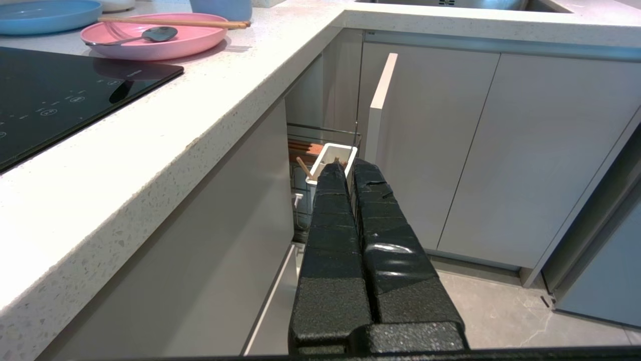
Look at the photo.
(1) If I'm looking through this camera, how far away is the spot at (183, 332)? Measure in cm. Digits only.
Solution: 32.8
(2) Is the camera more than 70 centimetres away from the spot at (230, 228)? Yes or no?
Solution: no
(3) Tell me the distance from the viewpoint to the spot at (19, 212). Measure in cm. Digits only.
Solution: 19.4
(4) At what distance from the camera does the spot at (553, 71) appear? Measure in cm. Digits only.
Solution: 70.9
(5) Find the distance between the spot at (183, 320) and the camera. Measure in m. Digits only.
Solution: 0.325
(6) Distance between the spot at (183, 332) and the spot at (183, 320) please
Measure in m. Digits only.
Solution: 0.014
